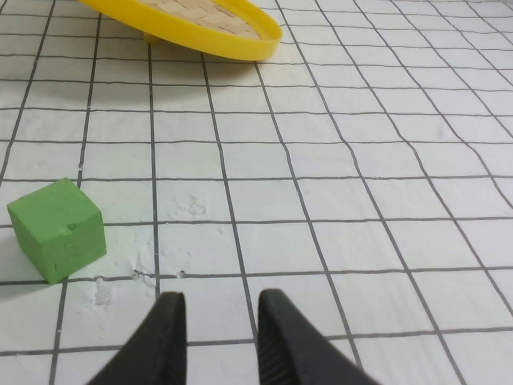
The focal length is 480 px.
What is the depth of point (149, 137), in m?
0.35
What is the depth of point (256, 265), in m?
0.27
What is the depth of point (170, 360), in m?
0.09
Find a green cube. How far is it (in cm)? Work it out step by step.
Pixel: (56, 220)
Edge pixels: (40, 189), (79, 268)
Apparent span = √((79 − 40)² + (268 − 189)²) = 88 px
Actual span ≈ 4.6 cm
Depth = focal length × actual span / apparent span = 480 × 4.6 / 88 = 25.1 cm
